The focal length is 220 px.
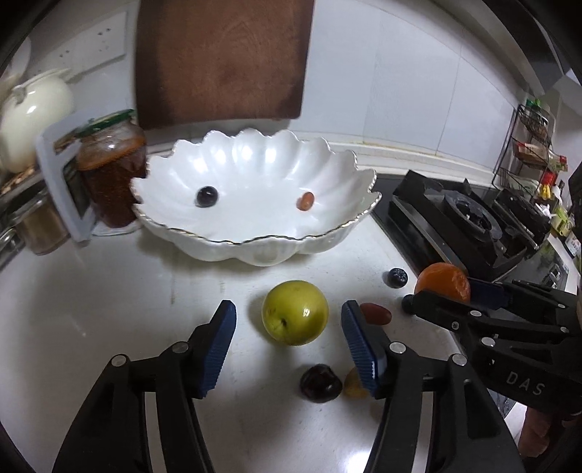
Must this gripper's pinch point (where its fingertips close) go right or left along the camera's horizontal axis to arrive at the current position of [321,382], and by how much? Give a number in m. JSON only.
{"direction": "right", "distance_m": 0.021}

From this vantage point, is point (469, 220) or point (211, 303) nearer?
point (211, 303)

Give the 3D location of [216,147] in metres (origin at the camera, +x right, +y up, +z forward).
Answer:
(-0.114, 0.157, 0.315)

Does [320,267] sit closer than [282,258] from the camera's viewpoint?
No

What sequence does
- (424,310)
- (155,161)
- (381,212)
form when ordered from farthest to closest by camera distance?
(381,212), (155,161), (424,310)

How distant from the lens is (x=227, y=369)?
0.14 m

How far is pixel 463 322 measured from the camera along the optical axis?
0.08m

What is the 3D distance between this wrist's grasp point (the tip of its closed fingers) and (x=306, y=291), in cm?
2.1

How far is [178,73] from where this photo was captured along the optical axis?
22.1 cm

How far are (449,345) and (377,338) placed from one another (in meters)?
0.15

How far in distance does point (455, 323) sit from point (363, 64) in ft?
1.40

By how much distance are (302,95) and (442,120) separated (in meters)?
0.39

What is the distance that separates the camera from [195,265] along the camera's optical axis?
0.21 m

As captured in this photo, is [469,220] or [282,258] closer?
[282,258]

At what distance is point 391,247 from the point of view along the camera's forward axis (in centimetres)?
25.4

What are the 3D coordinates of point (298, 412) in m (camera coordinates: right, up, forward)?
(0.007, -0.114, 0.124)

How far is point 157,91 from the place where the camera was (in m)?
0.23

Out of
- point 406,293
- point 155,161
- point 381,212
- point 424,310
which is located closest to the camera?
point 424,310

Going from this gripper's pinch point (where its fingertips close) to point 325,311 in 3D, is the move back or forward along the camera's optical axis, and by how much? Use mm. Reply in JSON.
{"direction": "forward", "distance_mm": 19}

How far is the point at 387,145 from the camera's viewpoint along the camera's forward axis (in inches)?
16.94

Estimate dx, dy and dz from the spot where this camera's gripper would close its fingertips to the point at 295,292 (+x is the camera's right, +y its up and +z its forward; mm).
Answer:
(5, 5, 14)

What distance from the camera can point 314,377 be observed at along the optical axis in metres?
0.13

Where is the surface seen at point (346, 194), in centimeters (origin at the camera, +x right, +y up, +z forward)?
(7.4, 6.7, 27.2)

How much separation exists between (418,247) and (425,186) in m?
0.10

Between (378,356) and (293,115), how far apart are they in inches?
13.78

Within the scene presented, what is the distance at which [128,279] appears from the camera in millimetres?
188

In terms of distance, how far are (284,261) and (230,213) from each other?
95 millimetres
